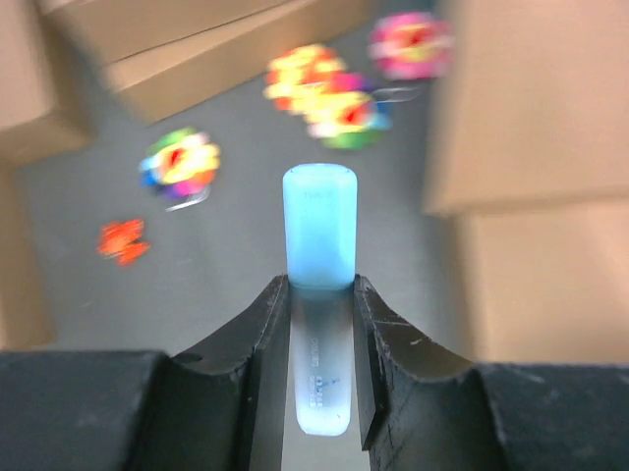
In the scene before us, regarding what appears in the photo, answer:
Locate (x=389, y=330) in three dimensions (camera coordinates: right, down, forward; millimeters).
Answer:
(17, 23, 92)

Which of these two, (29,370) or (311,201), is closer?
(29,370)

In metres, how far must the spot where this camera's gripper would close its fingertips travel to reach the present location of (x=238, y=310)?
0.243

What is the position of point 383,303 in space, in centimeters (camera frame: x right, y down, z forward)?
(1.9, 2.0, 11.4)

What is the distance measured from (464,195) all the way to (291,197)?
0.278 metres

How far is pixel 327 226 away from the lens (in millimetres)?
124

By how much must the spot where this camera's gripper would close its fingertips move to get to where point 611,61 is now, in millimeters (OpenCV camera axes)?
(182, -129, 89)

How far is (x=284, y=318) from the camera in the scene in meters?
0.115

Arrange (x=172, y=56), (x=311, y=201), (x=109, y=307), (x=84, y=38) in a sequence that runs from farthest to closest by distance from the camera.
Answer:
(x=109, y=307)
(x=172, y=56)
(x=84, y=38)
(x=311, y=201)

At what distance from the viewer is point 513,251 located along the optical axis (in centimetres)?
37.4

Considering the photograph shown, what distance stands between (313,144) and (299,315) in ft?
0.909

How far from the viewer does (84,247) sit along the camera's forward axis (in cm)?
38.1

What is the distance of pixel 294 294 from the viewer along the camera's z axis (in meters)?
0.135

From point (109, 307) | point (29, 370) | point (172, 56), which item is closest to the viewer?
point (29, 370)

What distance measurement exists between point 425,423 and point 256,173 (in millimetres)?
354

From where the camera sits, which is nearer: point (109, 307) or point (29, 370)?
point (29, 370)

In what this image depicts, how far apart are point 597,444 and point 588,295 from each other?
419mm

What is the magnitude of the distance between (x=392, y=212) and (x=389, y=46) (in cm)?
17.0

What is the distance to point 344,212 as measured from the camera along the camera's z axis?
123 mm

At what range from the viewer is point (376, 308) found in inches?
4.26

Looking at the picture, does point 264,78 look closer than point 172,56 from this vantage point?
No

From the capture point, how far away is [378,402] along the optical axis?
0.239ft

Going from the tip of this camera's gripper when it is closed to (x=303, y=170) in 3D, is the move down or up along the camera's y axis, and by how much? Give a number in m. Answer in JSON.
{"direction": "up", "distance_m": 0.040}

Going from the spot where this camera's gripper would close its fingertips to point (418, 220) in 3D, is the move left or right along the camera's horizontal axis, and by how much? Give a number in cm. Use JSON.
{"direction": "right", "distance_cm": 9.6}

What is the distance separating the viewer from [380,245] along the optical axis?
377 millimetres

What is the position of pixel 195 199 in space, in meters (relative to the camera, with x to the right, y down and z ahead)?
(-0.124, -0.036, 0.382)

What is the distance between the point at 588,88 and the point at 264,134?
0.271 metres
